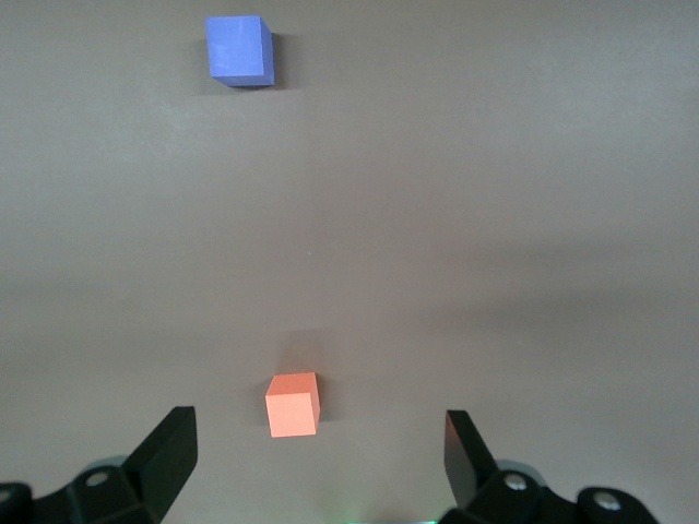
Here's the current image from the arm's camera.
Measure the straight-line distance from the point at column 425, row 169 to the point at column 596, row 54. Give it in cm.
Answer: 24.5
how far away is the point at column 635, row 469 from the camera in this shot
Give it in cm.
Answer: 64.2
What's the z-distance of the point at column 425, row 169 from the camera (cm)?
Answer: 54.3
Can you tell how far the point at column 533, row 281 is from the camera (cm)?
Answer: 57.5
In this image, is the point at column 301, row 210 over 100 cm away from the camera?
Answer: No.
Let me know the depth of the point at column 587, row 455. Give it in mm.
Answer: 638
